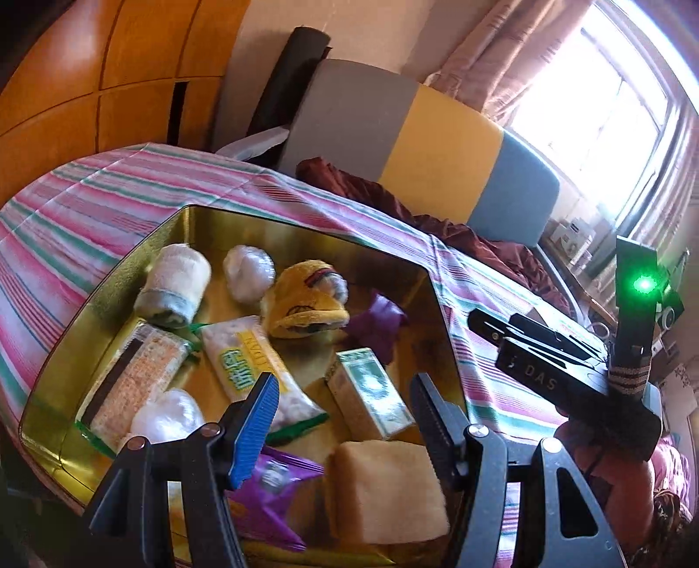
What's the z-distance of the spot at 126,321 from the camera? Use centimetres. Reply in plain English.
Maybe 17.3 centimetres.

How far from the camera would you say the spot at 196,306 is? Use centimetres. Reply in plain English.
Around 18.8 centimetres.

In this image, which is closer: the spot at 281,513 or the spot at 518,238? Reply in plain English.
Pretty sure it's the spot at 281,513.

